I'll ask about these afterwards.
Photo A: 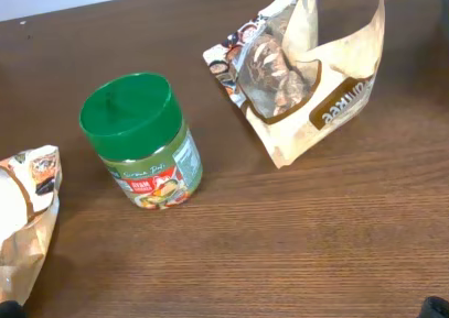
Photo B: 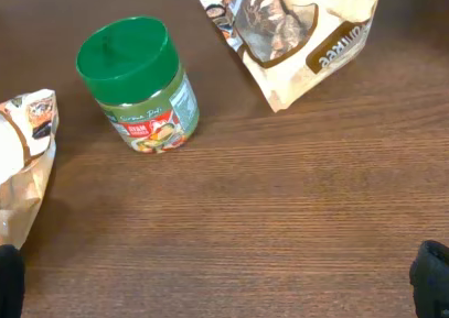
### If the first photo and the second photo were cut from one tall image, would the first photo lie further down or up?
up

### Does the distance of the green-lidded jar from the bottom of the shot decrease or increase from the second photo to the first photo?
decrease

